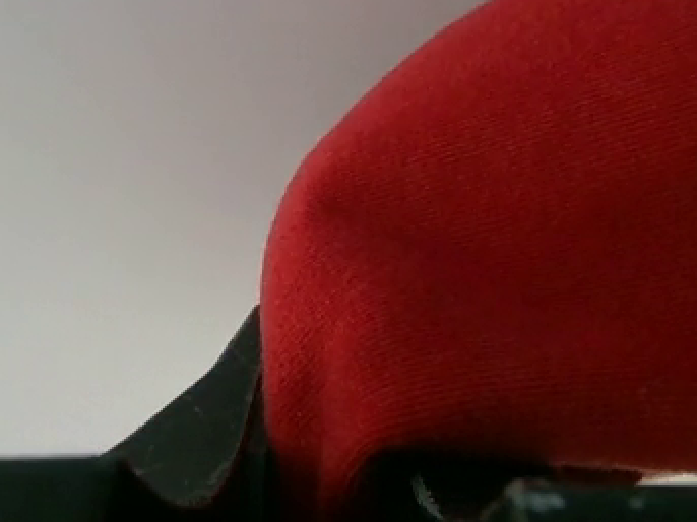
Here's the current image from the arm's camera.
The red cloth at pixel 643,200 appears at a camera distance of 9.0 cm.
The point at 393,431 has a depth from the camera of 8.0 cm.
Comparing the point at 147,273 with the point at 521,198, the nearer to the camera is the point at 521,198.
